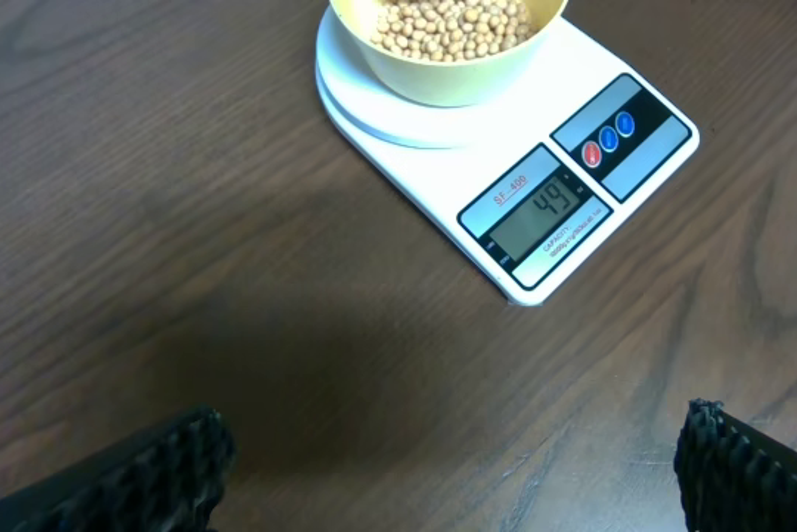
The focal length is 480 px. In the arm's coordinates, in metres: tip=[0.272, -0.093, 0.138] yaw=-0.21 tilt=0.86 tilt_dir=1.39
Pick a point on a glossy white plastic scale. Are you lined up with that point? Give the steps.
Glossy white plastic scale: at (424, 169)
Going straight down, the gripper lands at: (464, 456)
Error right in the image: about -0.022 m
Error up in the image: about 0.143 m
Image right, in the arm's axes = (cos(yaw), sin(yaw)) = (cos(-0.21), sin(-0.21)) = (0.978, -0.208)
Image up, in the arm's axes = (-sin(yaw), cos(yaw)) = (0.208, 0.978)
Move = error right * image right + error up * image up = -0.022 * (0.978, -0.208) + 0.143 * (0.208, 0.978) = (0.008, 0.144) m
Target = tip + move = (0.272, -0.093) + (0.008, 0.144) = (0.280, 0.051) m
Length of the move = sqrt(0.008^2 + 0.144^2) = 0.144 m
Lined up (within 0.02 m)? 0.144 >= 0.02, so no
